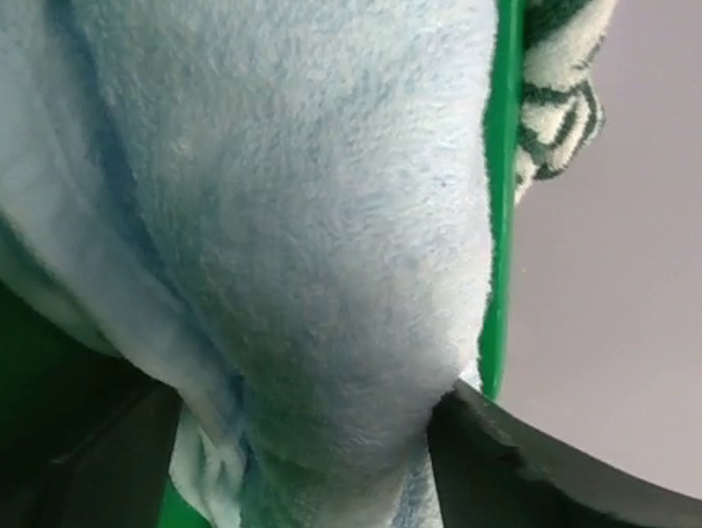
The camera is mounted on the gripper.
From the camera's viewpoint, the closer of pixel (456, 325) and pixel (528, 343) is pixel (456, 325).
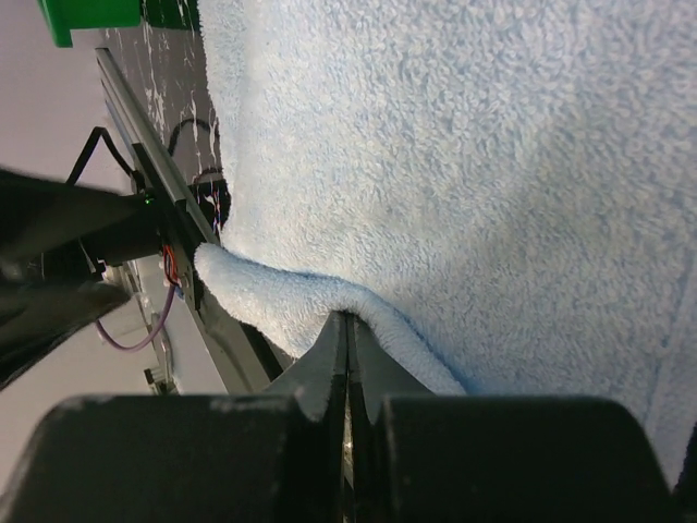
From the camera's viewpoint, the closer of pixel (65, 69) and pixel (577, 341) is pixel (577, 341).
